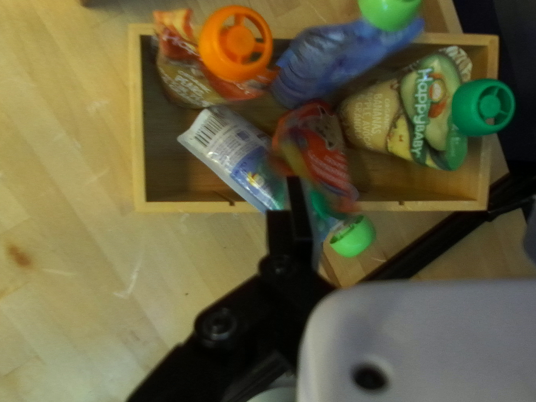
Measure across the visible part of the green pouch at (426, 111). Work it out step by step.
Actual size ≈ 7.7 cm
Endpoints: (404, 68), (457, 168)
Size in the image = √((457 − 404)² + (168 − 68)²) = 113 px
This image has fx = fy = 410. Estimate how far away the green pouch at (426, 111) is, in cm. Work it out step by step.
Distance from the camera = focal length × actual size ÷ size in the image = 410 × 7.7 ÷ 113 = 27.9 cm
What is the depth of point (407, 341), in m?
0.069
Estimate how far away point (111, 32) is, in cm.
31.3
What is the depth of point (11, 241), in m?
0.310
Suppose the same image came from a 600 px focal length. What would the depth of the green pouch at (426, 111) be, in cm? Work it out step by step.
Distance from the camera = focal length × actual size ÷ size in the image = 600 × 7.7 ÷ 113 = 40.9 cm
